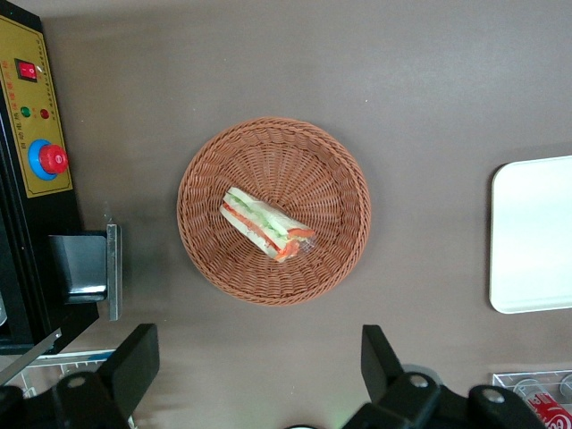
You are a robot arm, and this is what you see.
Q1. Suppose the cream rectangular tray at x=534, y=233 gets bumped leftward in the photo. Does that move it toward the centre?
A) no
B) yes
A1. B

Q2. If someone assumed the sandwich was exactly as large as the round reddish-brown wicker basket at x=332, y=162, would they underestimate or overestimate the size of the sandwich?
A) overestimate
B) underestimate
A2. A

Q3. When carrying the sandwich past obstacles, does the arm need less clearance than with the round reddish-brown wicker basket at x=332, y=162?
A) no
B) yes
A3. B

